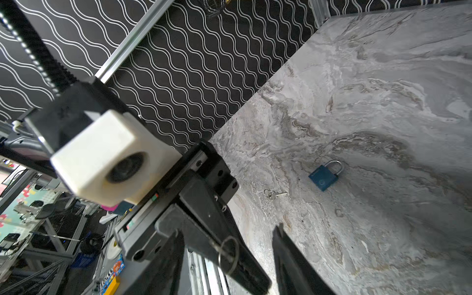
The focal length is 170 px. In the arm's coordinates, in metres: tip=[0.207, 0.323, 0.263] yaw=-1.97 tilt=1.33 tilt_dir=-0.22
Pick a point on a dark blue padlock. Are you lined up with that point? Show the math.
Dark blue padlock: pixel (325, 176)
Spot straight below the gripper: (240, 244)
Error right in the picture ~ 0.058 m
Error up in the picture ~ 0.149 m
Picture right, in the arm's axes = (cos(yaw), sin(yaw)) = (cos(-1.97), sin(-1.97)) = (-0.389, -0.921)
Picture up, in the arm's axes = (-sin(yaw), cos(yaw)) = (0.921, -0.389)
Move = error right * picture right + error up * picture up = 0.058 * (-0.389, -0.921) + 0.149 * (0.921, -0.389) = (0.115, -0.111) m
Target = tip + move = (0.207, 0.323) + (0.115, -0.111) = (0.322, 0.212) m
Distance to move = sqrt(0.115**2 + (-0.111)**2) = 0.160 m
Lined up (within 0.02 m)? 0.160 >= 0.02, so no
